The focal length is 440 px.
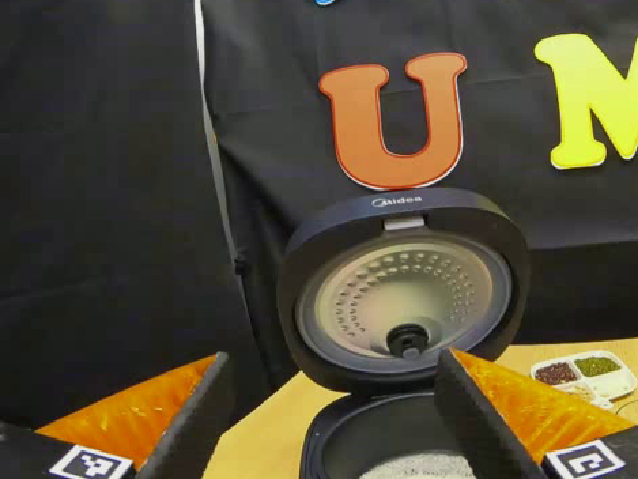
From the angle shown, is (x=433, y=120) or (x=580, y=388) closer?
(x=580, y=388)

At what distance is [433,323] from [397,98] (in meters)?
0.630

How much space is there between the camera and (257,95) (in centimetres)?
98.0

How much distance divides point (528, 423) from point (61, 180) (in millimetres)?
866

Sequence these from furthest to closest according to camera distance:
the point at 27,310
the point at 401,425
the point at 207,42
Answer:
the point at 207,42 > the point at 27,310 > the point at 401,425

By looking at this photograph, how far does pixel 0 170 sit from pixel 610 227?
1.152 meters

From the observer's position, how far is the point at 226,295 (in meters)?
1.082

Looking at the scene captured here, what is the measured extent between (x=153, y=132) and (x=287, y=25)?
1.424 feet

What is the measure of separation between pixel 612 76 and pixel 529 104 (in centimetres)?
18.5

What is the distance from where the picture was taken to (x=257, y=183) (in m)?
1.033

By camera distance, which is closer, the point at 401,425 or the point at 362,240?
the point at 362,240

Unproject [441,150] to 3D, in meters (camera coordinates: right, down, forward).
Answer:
(0.250, -0.201, 0.843)

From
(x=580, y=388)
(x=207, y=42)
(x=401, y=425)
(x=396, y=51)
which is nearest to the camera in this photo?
(x=401, y=425)

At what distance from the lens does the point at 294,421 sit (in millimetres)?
606

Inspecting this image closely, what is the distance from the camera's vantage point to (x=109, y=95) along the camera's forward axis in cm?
79.8

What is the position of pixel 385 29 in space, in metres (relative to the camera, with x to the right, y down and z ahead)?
(0.143, -0.513, 0.833)

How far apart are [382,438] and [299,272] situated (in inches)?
9.51

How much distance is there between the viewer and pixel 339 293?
1.233ft

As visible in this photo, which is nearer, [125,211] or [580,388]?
[580,388]

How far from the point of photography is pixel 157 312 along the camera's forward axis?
3.037 ft

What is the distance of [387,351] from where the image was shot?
42.5 cm

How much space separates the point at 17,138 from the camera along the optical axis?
2.143 ft

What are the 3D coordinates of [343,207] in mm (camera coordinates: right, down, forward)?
(19, -28, 337)
